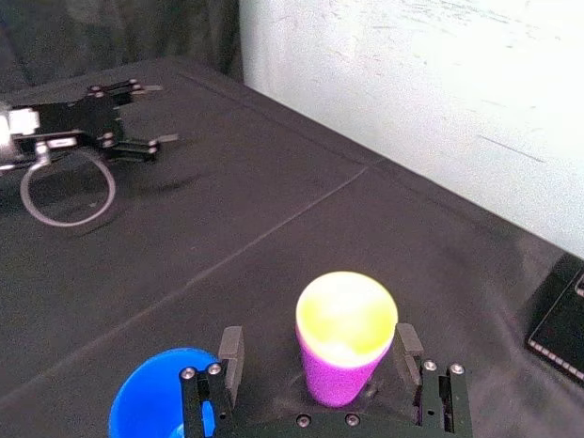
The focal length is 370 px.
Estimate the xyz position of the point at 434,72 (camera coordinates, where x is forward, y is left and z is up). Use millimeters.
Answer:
(706, -274, 280)

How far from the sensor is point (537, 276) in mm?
379

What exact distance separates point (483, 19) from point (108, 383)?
0.721 m

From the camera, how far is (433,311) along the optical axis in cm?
34.6

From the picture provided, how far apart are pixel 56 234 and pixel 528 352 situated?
48.7 centimetres

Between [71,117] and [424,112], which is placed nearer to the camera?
[71,117]

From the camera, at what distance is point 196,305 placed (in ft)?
1.138

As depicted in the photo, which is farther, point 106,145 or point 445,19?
point 445,19

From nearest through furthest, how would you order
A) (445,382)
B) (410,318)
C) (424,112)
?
(445,382) < (410,318) < (424,112)

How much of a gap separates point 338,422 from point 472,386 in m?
0.231

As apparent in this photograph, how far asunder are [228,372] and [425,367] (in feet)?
0.270

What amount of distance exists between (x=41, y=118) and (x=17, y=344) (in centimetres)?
21.2

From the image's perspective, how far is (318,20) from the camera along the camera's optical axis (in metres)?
0.866

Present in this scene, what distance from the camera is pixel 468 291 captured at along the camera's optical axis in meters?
0.363

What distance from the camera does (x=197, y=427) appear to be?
0.135m

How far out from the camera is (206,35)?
885 mm

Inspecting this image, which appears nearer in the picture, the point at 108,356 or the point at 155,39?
the point at 108,356

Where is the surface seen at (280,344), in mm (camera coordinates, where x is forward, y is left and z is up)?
(318, 10, -109)

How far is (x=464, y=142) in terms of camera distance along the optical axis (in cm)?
72.1

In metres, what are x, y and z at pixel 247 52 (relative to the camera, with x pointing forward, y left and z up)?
(1.127, 0.134, 0.507)

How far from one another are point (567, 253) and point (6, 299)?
58.0cm

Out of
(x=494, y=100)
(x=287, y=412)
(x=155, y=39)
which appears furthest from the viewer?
(x=155, y=39)

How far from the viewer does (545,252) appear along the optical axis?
40.4cm
